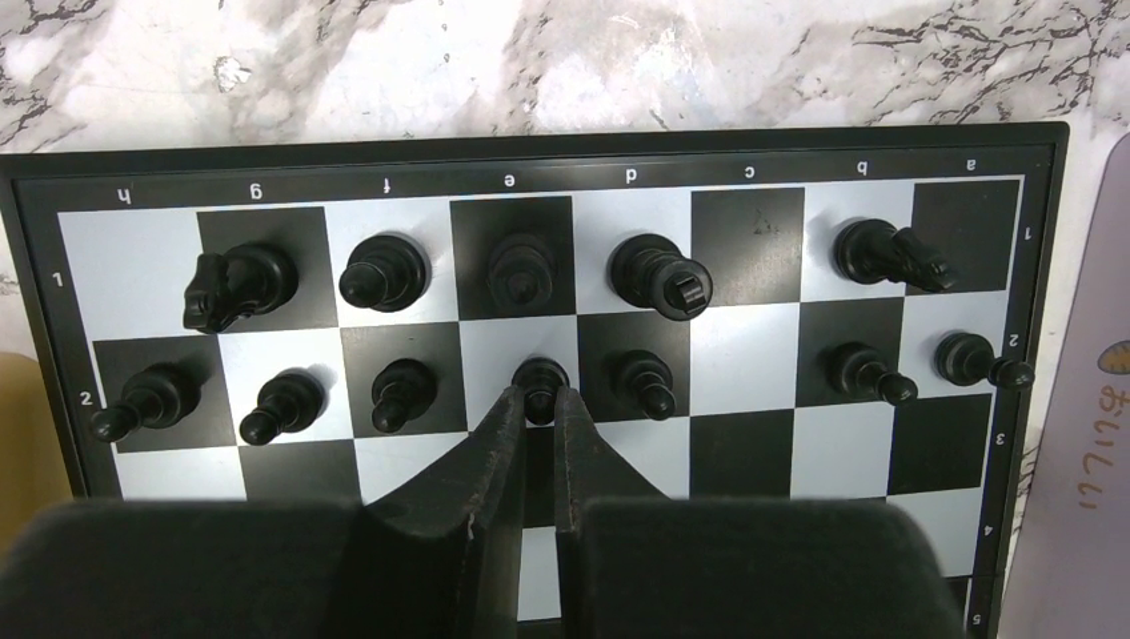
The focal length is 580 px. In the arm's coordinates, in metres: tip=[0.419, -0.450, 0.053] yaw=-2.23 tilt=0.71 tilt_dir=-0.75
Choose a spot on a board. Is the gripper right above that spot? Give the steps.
Board: at (750, 196)
Going straight down, the gripper lands at: (540, 387)
Offset right in the image ≈ 0.056 m
Offset up in the image ≈ 0.051 m
Image right, in the arm's axes = (cos(yaw), sin(yaw)) = (cos(-2.23), sin(-2.23)) = (-0.612, -0.790)
Image up, in the arm's axes = (-sin(yaw), cos(yaw)) = (0.790, -0.612)
Move = offset right · image right + offset up · image up = 0.056 · (-0.612, -0.790) + 0.051 · (0.790, -0.612) = (0.006, -0.075) m
New position = tip + move = (0.419, -0.450) + (0.006, -0.075) = (0.425, -0.525) m
Distance to move = √(0.006² + (-0.075)²) = 0.075 m
Lined up (within 0.02 m)? 0.075 ≥ 0.02, so no
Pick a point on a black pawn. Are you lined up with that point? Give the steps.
Black pawn: at (292, 396)
Going straight down, the gripper lands at: (540, 387)
Offset right in the image ≈ -0.064 m
Offset up in the image ≈ 0.000 m
Image right, in the arm's axes = (cos(yaw), sin(yaw)) = (cos(-2.23), sin(-2.23)) = (-0.612, -0.790)
Image up, in the arm's axes = (-sin(yaw), cos(yaw)) = (0.790, -0.612)
Move = offset right · image right + offset up · image up = -0.064 · (-0.612, -0.790) + 0.000 · (0.790, -0.612) = (0.039, 0.051) m
New position = tip + move = (0.419, -0.450) + (0.039, 0.051) = (0.458, -0.399) m
Distance to move = √(0.039² + 0.051²) = 0.064 m
Lined up (within 0.02 m)? 0.064 ≥ 0.02, so no
